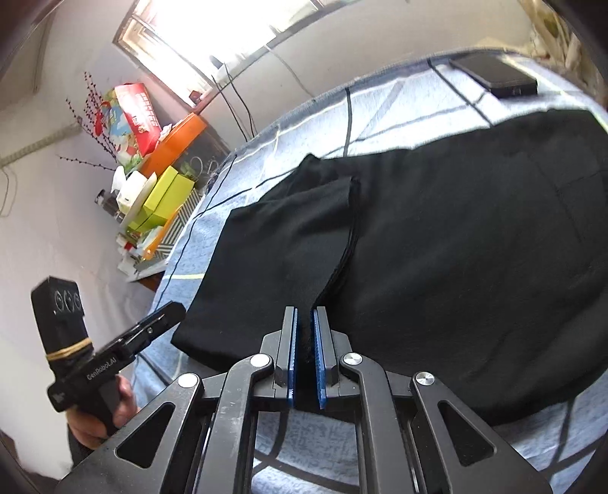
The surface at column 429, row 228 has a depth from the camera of 5 inches.
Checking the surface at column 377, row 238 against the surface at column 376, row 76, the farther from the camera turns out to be the surface at column 376, row 76.
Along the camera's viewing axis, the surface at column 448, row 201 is 5 inches out.
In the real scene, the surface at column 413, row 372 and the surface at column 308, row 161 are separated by 9 inches, point to point.
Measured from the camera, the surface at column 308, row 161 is 10 inches away.
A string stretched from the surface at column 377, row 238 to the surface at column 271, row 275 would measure 4 inches.
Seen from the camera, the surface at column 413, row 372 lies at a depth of 4 inches.
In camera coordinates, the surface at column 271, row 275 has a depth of 7 inches.
